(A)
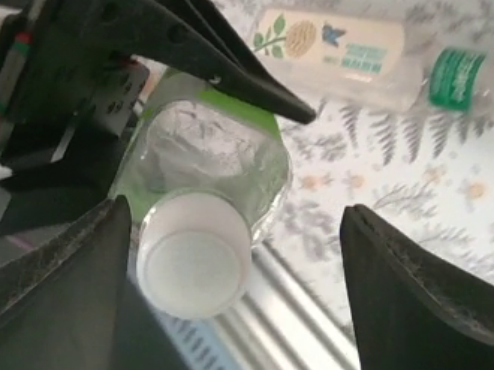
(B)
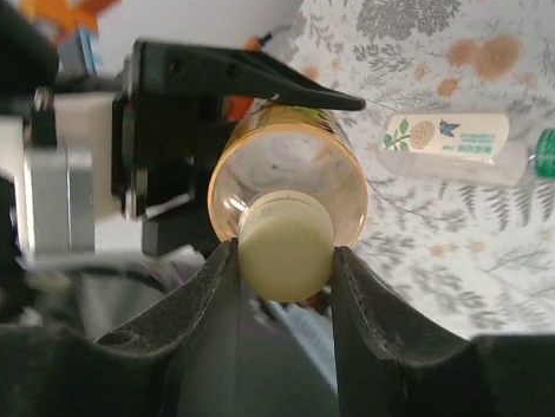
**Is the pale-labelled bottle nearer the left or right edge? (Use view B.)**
right

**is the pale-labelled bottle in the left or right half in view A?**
right

